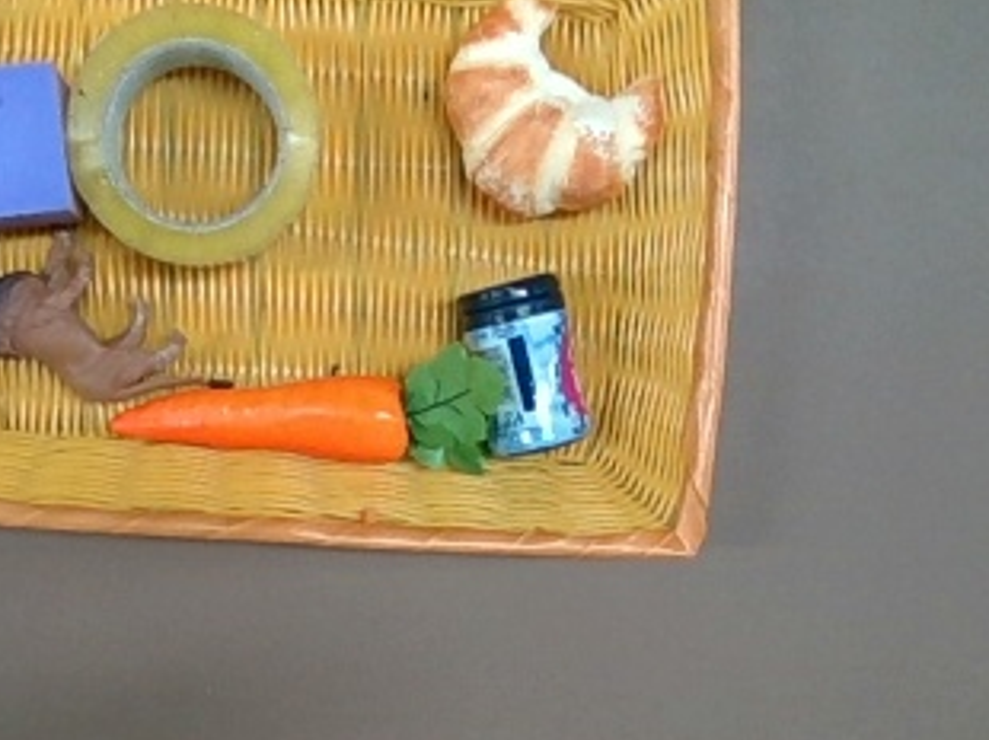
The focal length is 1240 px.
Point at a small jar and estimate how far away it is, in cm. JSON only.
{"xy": [518, 320], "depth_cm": 56.4}
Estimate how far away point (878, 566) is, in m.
0.635
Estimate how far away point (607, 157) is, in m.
0.551
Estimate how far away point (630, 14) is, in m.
0.566
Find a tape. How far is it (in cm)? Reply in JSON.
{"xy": [170, 39], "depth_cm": 53.3}
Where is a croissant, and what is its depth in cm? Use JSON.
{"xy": [553, 145], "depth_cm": 54.7}
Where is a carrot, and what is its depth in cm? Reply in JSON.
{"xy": [327, 416], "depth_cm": 58.3}
